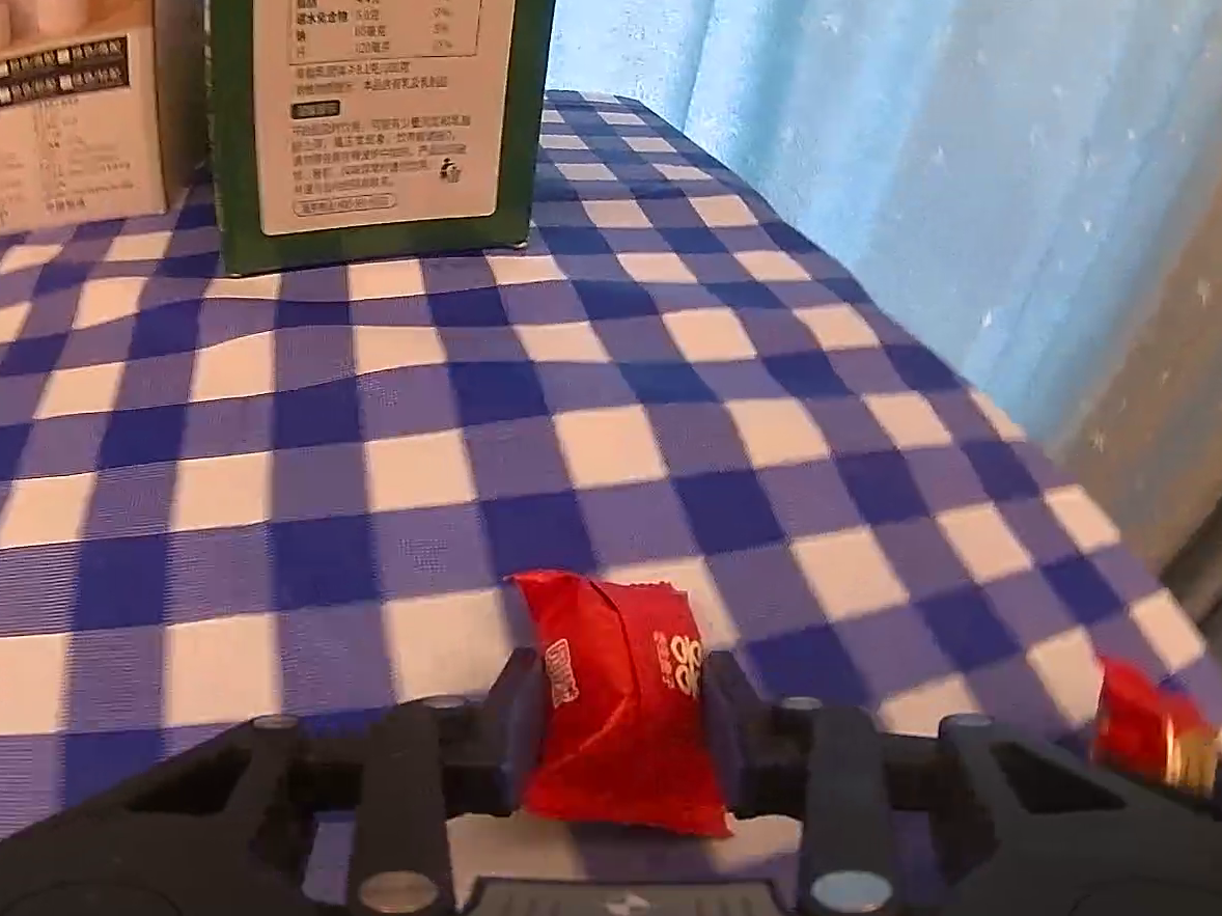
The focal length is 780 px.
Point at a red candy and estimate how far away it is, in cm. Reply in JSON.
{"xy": [626, 755], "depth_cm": 13.7}
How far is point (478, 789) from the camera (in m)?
0.093
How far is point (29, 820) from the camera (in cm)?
12.0
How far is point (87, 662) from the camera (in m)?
0.151
